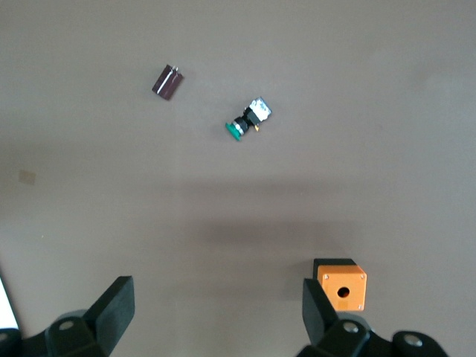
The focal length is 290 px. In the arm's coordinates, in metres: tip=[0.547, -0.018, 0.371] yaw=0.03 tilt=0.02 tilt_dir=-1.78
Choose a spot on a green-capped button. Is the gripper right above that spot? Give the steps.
Green-capped button: at (248, 119)
Going straight down, the gripper lands at: (232, 185)
Offset right in the picture ≈ 0.029 m
Offset up in the picture ≈ 0.117 m
Picture right, in the arm's axes = (cos(yaw), sin(yaw)) = (cos(0.03), sin(0.03)) = (1.000, 0.030)
Picture up, in the arm's axes = (-sin(yaw), cos(yaw)) = (-0.030, 1.000)
Move = offset right * picture right + offset up * picture up = 0.029 * (1.000, 0.030) + 0.117 * (-0.030, 1.000) = (0.025, 0.118) m
Target = tip + move = (0.547, -0.018) + (0.025, 0.118) = (0.572, 0.100) m
Distance to move = sqrt(0.025^2 + 0.118^2) = 0.121 m
Lined up (within 0.02 m)? 0.121 >= 0.02, so no
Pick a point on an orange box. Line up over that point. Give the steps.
Orange box: at (341, 284)
Going straight down, the gripper lands at: (232, 185)
Offset right in the picture ≈ 0.190 m
Offset up in the picture ≈ -0.171 m
Picture right, in the arm's axes = (cos(yaw), sin(yaw)) = (cos(0.03), sin(0.03)) = (1.000, 0.030)
Picture up, in the arm's axes = (-sin(yaw), cos(yaw)) = (-0.030, 1.000)
Move = offset right * picture right + offset up * picture up = 0.190 * (1.000, 0.030) + (-0.171) * (-0.030, 1.000) = (0.195, -0.165) m
Target = tip + move = (0.547, -0.018) + (0.195, -0.165) = (0.742, -0.183) m
Distance to move = sqrt(0.195^2 + (-0.165)^2) = 0.255 m
Already lined up (within 0.02 m)? 0.255 >= 0.02, so no
